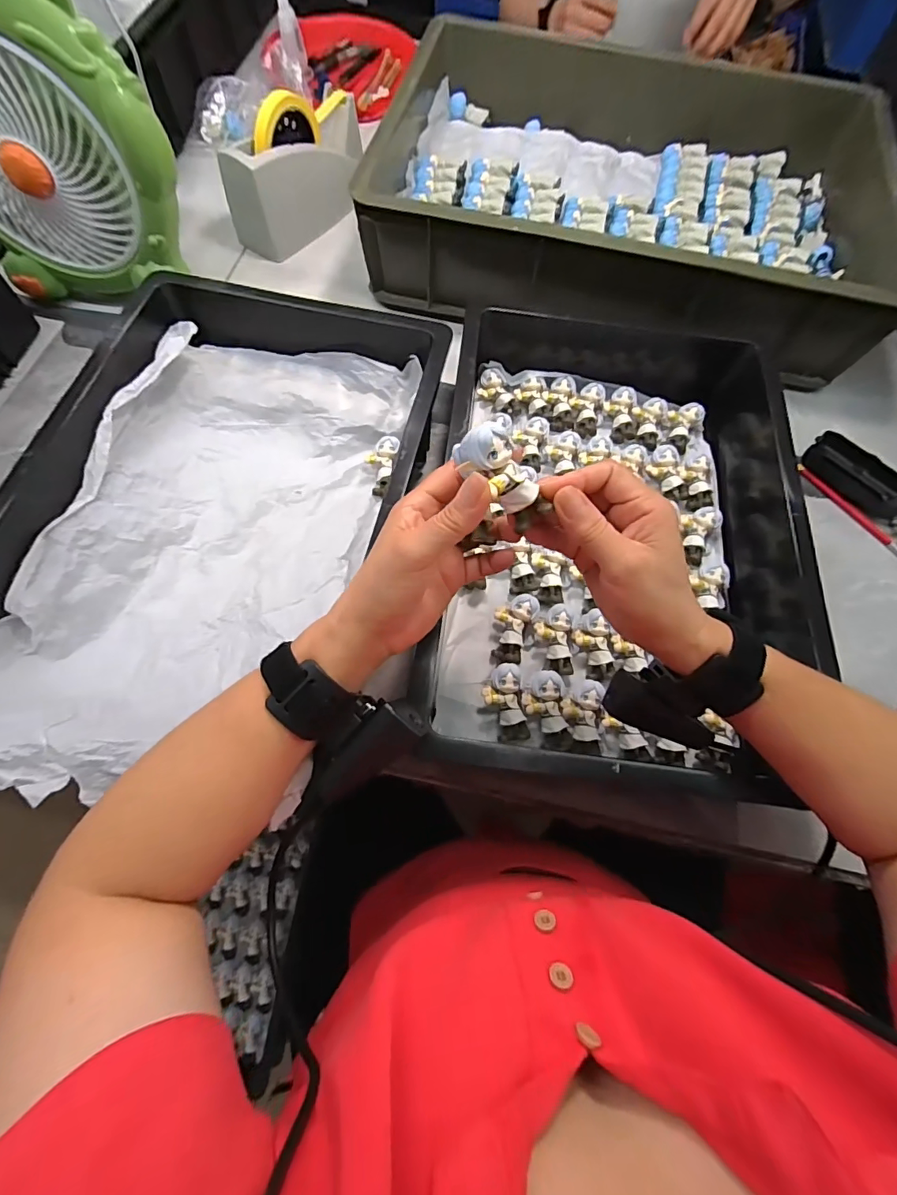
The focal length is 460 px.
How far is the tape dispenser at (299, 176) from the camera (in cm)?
58.3
